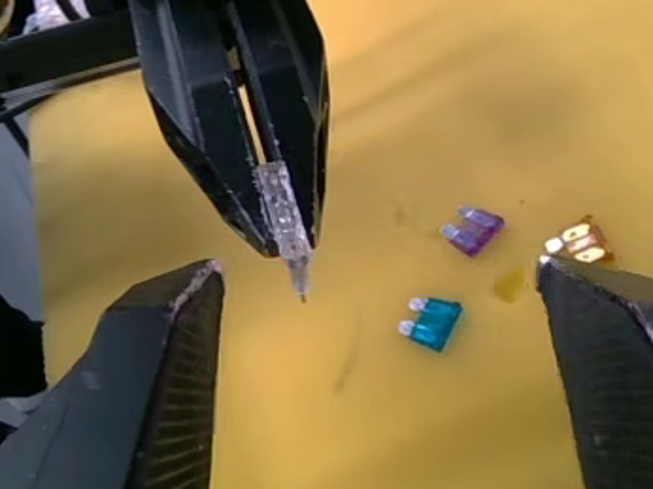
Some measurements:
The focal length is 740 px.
camera-to-spot at [23, 40] distance:
17cm.
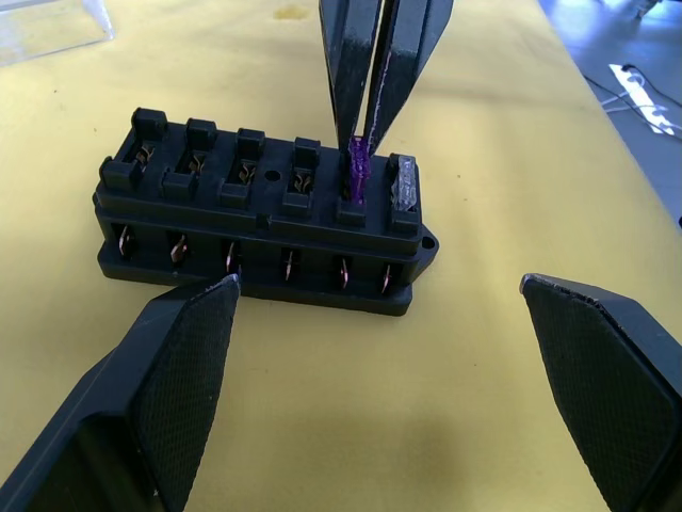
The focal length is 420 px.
camera-to-spot at [434, 268] distance:
14cm.
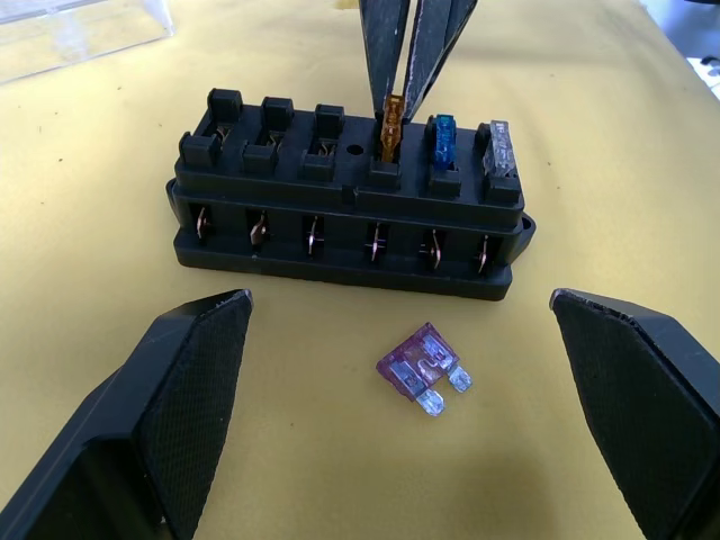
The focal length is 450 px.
camera-to-spot at [21, 279] distance:
12cm.
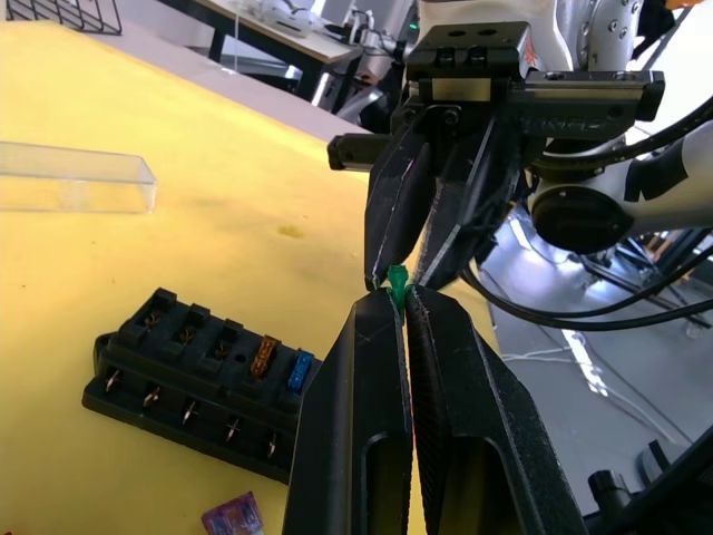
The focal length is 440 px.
camera-to-spot at [682, 505] distance:
44cm.
